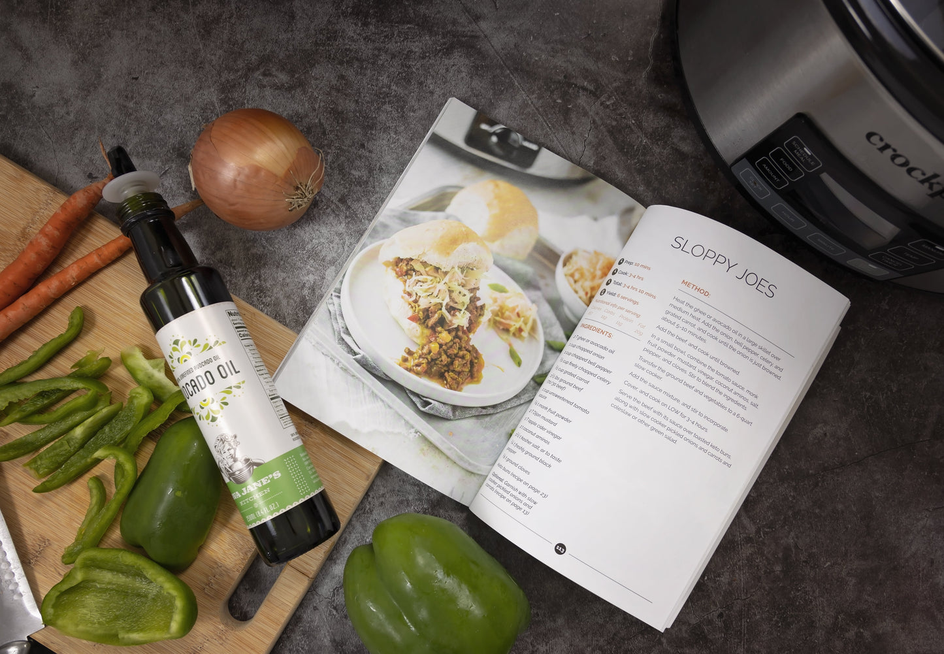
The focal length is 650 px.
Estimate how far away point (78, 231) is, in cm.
43.6
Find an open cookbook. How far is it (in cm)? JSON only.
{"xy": [562, 359], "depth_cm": 43.5}
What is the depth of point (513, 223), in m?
0.459
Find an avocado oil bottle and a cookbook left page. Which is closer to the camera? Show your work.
Avocado oil bottle: pixel (223, 377), depth ≈ 36.5 cm
Cookbook left page: pixel (458, 300), depth ≈ 44.4 cm
Depths: 36.5 < 44.4
Answer: avocado oil bottle
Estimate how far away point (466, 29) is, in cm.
46.7
